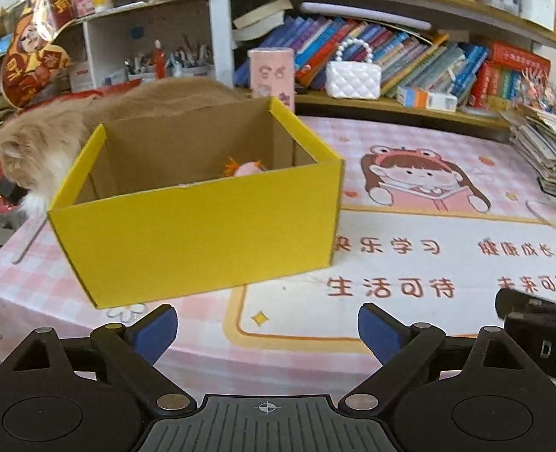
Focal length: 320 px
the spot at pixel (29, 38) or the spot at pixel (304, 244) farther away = the spot at pixel (29, 38)
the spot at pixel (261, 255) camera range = 28.3 centimetres
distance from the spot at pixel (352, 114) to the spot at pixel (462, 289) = 55.5 centimetres
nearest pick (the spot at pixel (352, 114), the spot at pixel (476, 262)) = the spot at pixel (476, 262)
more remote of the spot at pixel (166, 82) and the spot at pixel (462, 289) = the spot at pixel (166, 82)
